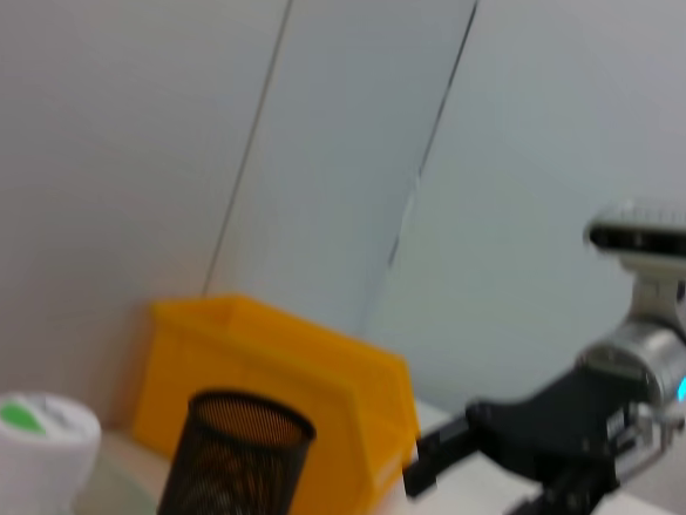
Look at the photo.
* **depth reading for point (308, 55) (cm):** 67.0
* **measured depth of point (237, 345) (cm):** 54.9
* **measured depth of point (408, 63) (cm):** 85.5
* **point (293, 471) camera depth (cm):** 43.2
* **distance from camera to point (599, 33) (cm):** 93.8
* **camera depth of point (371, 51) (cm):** 76.9
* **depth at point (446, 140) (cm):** 99.0
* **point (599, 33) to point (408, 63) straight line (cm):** 27.3
